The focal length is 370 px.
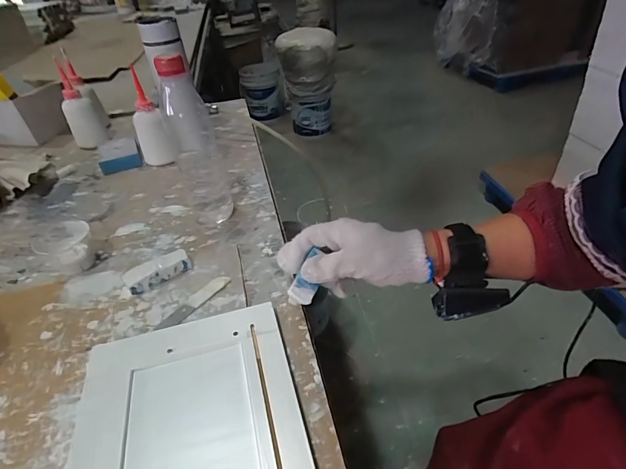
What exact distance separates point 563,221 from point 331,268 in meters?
0.208

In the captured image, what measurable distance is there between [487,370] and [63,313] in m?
1.169

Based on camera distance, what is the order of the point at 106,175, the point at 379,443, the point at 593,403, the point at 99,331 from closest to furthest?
the point at 593,403 → the point at 99,331 → the point at 106,175 → the point at 379,443

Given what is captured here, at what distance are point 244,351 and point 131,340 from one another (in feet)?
0.373

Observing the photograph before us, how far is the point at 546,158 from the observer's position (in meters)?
2.012

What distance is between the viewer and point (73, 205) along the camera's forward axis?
60.3cm

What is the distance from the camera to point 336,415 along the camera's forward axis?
3.489 feet

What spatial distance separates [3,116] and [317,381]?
0.845 metres

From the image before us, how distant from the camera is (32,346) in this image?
385mm

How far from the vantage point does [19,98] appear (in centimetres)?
73.2

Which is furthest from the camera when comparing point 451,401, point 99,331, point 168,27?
point 451,401

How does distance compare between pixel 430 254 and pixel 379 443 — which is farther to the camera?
pixel 379 443

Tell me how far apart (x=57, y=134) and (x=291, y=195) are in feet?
4.218

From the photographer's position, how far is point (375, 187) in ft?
6.834

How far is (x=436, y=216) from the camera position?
2.223 metres

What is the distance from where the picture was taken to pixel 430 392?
1139 mm

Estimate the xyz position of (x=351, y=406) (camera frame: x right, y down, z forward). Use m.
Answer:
(0.112, 0.501, 1.087)

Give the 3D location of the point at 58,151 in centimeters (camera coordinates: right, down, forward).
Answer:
(-52.3, -17.1, 76.7)

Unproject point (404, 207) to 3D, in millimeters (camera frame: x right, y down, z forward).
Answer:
(525, -153, 2145)

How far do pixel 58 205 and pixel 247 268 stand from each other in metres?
0.375

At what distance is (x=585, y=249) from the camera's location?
32.4 cm

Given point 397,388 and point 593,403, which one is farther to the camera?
point 397,388

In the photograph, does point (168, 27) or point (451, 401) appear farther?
point (451, 401)
